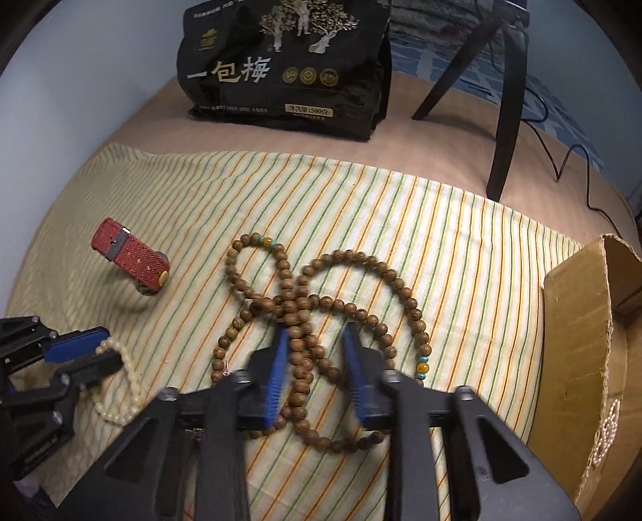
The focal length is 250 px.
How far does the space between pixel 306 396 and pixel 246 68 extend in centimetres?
27.6

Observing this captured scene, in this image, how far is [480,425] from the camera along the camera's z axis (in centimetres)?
5.1

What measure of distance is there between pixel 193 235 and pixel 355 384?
138 millimetres

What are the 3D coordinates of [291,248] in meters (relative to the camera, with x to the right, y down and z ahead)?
(-0.014, -0.010, 0.143)

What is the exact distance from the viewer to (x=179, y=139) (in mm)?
220

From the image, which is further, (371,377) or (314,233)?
(314,233)

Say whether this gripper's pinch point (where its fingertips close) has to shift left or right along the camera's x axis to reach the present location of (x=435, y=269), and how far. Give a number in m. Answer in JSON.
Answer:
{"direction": "right", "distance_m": 0.068}

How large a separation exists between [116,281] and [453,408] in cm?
21.3

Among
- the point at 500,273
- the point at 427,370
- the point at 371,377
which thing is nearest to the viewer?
the point at 371,377

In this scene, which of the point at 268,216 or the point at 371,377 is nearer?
the point at 371,377

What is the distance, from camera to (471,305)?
0.389 ft

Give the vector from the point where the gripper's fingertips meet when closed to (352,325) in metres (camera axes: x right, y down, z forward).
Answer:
(0.017, -0.008, -0.011)

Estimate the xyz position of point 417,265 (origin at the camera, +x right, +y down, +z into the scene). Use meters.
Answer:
(0.058, -0.001, 0.132)

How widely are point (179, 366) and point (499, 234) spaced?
221mm

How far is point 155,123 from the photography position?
0.254 meters

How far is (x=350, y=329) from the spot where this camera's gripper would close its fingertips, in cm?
2.2

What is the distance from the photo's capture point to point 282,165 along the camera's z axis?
0.577 ft

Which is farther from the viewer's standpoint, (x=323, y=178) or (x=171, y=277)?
(x=323, y=178)

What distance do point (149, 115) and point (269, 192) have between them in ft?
1.072

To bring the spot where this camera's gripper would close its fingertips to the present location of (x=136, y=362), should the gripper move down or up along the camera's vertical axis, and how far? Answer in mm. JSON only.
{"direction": "down", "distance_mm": 23}

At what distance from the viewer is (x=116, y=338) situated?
0.403ft

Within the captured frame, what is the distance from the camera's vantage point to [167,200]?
0.172 m

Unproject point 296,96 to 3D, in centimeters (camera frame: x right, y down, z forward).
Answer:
(-1.7, -15.0, 18.1)

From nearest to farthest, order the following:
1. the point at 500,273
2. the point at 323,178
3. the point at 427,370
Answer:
the point at 427,370 < the point at 500,273 < the point at 323,178

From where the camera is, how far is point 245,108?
210 mm

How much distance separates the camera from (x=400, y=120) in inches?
8.33

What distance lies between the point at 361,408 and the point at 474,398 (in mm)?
39
